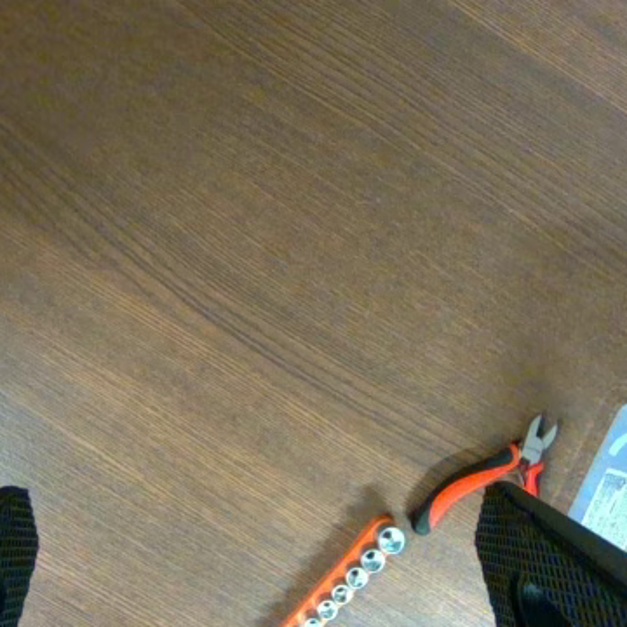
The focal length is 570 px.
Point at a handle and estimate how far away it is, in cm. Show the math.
Location: (451, 486)
Endpoints: (414, 523), (517, 445)
Span in the image = √((517 - 414)² + (523 - 445)²) = 129 px
Real span ≈ 8.2 cm
Depth = focal length · real span / span in the image = 570 · 8.2 / 129 = 36.2 cm
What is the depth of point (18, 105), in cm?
37.3
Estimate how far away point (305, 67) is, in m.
0.38
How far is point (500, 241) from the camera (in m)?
0.38
